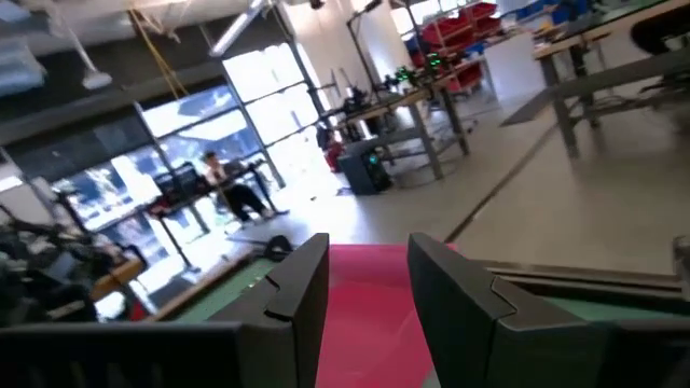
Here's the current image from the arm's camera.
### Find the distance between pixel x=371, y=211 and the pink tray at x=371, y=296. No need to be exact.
2.9 m

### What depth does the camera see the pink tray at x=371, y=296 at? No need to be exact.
0.5 m

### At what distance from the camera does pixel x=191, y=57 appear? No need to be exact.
4.6 m

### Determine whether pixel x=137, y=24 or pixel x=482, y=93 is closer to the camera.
pixel x=137, y=24

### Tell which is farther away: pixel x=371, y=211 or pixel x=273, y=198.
pixel x=273, y=198

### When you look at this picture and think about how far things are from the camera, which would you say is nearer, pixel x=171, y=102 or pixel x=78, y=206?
pixel x=78, y=206

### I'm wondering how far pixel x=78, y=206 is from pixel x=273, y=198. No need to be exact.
2.3 m

